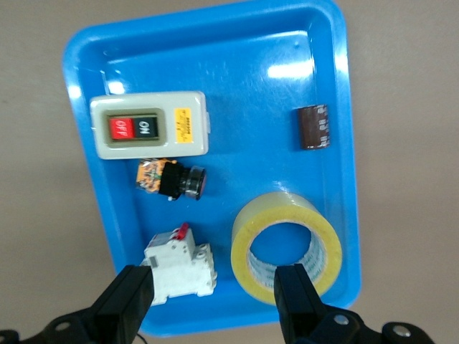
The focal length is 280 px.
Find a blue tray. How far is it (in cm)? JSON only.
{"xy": [267, 59], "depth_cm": 28.1}
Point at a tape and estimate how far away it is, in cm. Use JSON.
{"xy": [273, 208], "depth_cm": 26.7}
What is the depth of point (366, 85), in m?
0.288
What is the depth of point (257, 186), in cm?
31.1
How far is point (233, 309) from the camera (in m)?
0.321
